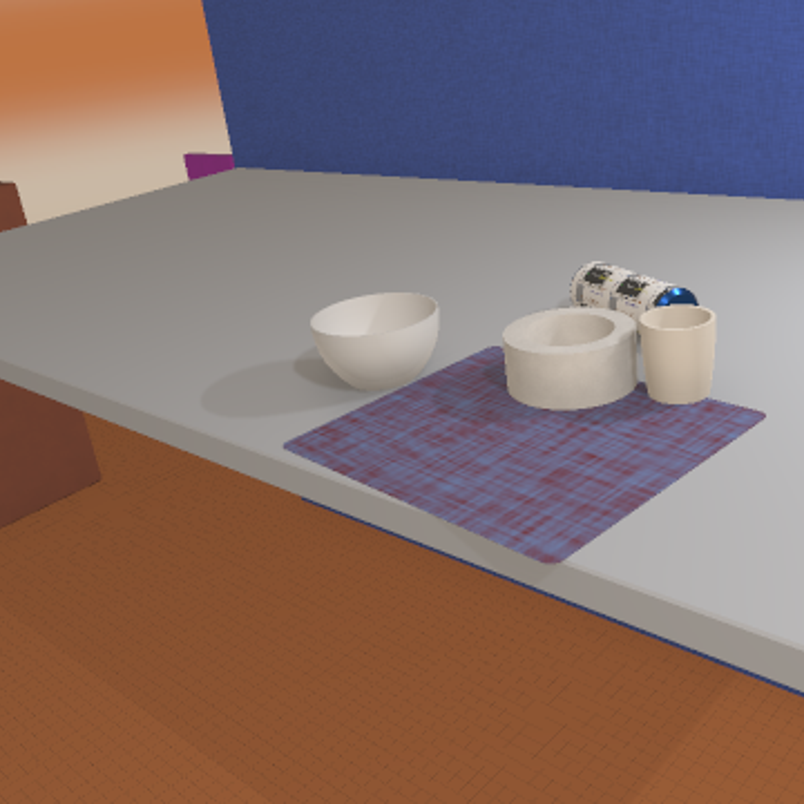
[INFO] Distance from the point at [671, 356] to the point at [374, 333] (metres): 0.300
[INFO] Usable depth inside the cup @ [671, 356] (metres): 0.059
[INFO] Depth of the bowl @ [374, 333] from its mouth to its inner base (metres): 0.054
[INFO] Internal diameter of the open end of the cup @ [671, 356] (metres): 0.051
